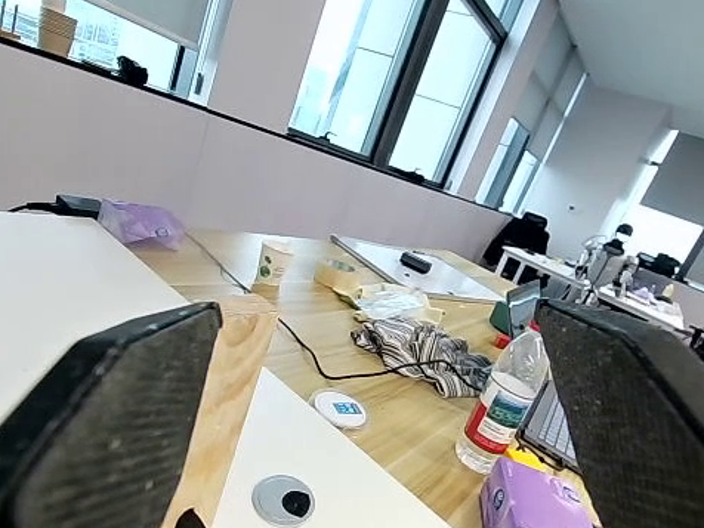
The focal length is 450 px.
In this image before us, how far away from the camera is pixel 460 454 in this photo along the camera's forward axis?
0.596 m

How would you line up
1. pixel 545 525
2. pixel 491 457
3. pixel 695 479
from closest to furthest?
pixel 695 479 → pixel 545 525 → pixel 491 457

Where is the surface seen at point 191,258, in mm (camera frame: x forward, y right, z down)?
(980, -342, -11)

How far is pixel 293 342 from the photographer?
76.4 centimetres

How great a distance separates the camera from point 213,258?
3.374 ft

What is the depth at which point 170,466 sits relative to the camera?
0.247 feet

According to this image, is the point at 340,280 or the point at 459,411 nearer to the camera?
the point at 459,411

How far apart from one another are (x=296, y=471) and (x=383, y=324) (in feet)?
1.468

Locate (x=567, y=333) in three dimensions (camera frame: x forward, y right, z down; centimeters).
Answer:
(8.5, 4.2, 1.4)

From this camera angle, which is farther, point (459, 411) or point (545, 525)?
point (459, 411)

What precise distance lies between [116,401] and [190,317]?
0.97 inches

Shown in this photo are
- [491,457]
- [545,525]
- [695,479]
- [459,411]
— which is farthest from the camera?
[459,411]

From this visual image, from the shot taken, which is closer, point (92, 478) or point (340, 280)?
point (92, 478)

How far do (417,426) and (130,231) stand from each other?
0.655m

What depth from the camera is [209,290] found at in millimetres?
854

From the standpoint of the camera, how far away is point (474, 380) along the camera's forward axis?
83.0cm

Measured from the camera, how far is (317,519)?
1.322ft

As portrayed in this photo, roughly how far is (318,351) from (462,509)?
1.142ft

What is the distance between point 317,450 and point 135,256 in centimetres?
53.6

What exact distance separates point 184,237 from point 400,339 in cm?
53.0

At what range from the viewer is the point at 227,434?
20.4 centimetres

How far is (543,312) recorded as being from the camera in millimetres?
98

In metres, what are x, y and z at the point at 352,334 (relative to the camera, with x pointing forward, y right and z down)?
(0.871, 0.002, 0.139)
